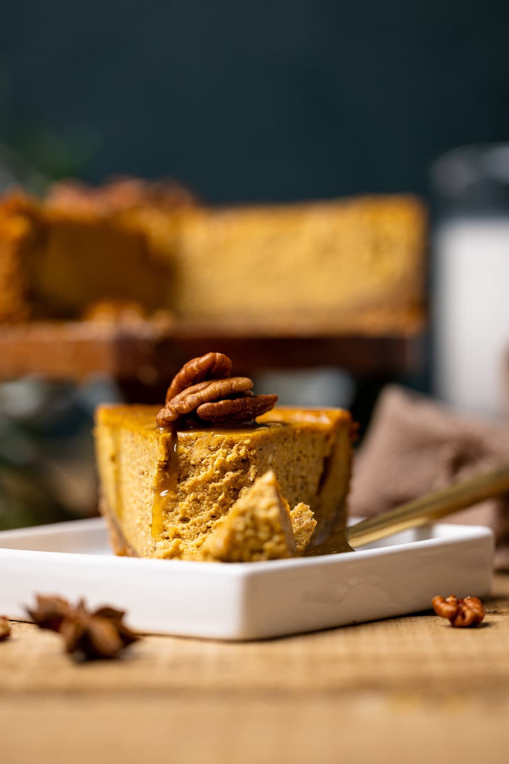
Ranking point (218, 452) and point (427, 425) by depth, the farther comes out as point (427, 425).
From the look of it, the slice of pumpkin cheesecake is 47.7 cm from the camera.
Point (105, 626) and the pecan garnish on cake located at (211, 394) are 8.9 cm apart.
A string stretched from point (218, 452) to the slice of pumpkin cheesecake located at (213, 462) would measure 0.4 cm.
As the crow flies, point (427, 425) to point (267, 450) is 16.0 cm.
The pecan garnish on cake appears at a camera distance of 47.9 cm.
